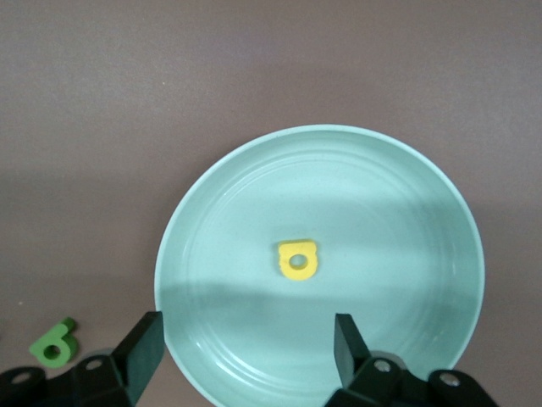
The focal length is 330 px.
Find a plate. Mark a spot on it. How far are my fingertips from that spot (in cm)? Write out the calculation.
Where the fingertips would meet: at (251, 324), depth: about 16.4 cm
Plate: at (390, 225), depth: about 21.0 cm
Forward = object depth - fingertip depth = 21.0 - 16.4 = 4.6 cm
Right of the fingertips: about 8.6 cm
Down from the fingertips: about -4.7 cm
Total distance = sqrt(forward^2 + right^2 + down^2) = sqrt(4.6^2 + 8.6^2 + (-4.7)^2) = 10.8 cm
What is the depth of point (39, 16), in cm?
19.1
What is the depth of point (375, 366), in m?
0.11
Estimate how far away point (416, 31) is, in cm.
19.6
